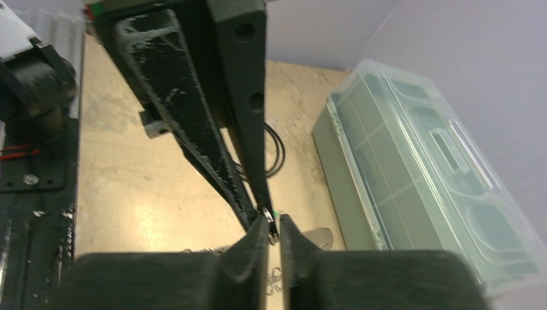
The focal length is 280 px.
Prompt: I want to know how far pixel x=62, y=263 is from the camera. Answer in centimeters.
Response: 34.0 centimeters

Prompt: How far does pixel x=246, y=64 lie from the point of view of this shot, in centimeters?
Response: 11.7 centimeters

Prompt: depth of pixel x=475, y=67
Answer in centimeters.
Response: 61.3 centimeters

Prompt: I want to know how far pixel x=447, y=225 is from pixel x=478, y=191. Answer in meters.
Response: 0.106 meters

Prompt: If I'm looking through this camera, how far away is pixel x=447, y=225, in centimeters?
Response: 34.8 centimeters

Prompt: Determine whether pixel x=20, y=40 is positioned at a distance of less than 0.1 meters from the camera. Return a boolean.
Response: false

